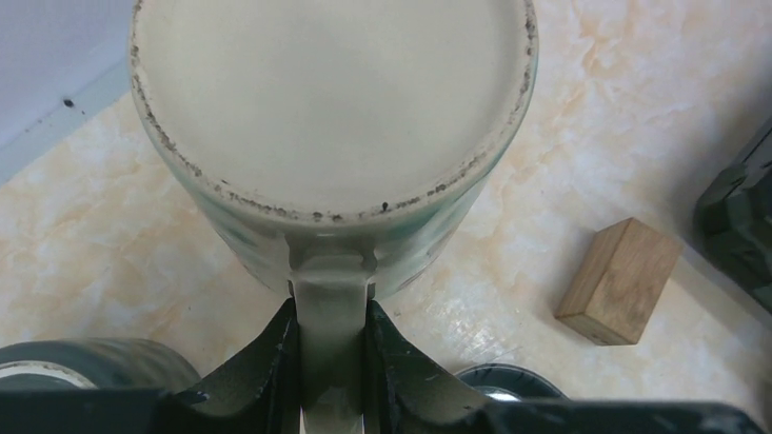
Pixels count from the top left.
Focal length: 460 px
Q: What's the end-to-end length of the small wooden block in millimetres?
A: about 66 mm
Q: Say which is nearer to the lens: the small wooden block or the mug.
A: the mug
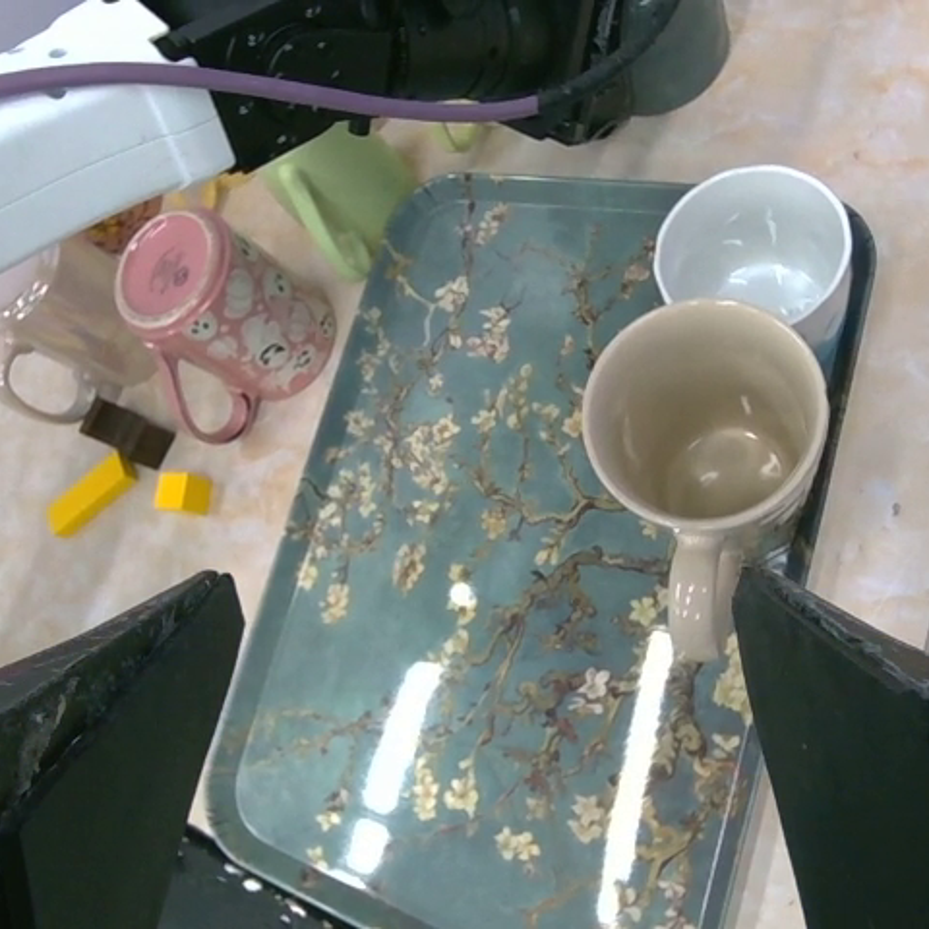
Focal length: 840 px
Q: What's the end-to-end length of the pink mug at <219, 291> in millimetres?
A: about 136 mm
